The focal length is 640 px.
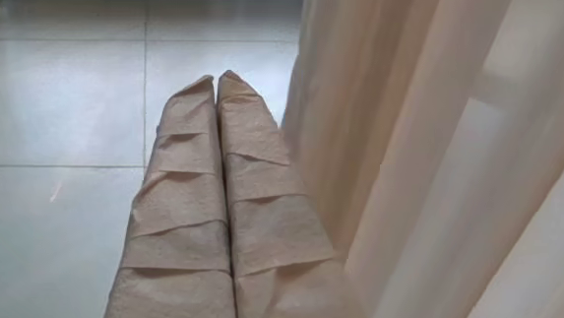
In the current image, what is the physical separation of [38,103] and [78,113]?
4.79 inches

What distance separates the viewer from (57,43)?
6.062 ft

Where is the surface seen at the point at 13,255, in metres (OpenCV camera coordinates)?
(-0.601, 0.220, 1.347)

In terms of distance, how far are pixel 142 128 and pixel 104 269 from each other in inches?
17.66

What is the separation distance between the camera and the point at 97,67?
5.944 feet

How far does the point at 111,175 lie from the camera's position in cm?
154.4

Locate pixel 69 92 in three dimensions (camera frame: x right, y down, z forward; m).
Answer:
(-0.603, -0.190, 1.723)

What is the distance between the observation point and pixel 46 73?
1757 mm

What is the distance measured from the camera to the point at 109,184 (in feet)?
5.000

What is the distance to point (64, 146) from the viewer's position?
1.584 m

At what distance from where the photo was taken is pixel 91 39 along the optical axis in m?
1.885

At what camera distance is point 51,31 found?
1876 millimetres

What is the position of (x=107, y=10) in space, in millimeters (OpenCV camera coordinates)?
(-567, -488, 1991)

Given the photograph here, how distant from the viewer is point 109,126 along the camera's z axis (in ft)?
5.435
